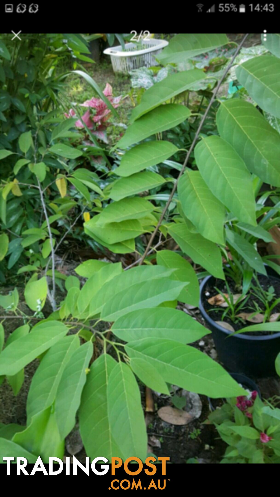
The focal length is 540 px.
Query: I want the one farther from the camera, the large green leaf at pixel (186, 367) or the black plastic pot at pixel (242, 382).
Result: black plastic pot
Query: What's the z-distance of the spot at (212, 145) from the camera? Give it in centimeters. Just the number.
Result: 97.6
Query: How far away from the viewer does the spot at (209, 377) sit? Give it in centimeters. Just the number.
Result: 85.1
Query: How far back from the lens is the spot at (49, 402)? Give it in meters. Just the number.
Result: 0.905
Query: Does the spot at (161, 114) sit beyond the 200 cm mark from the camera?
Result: no
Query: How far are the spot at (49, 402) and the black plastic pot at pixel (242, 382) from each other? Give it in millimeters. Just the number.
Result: 904
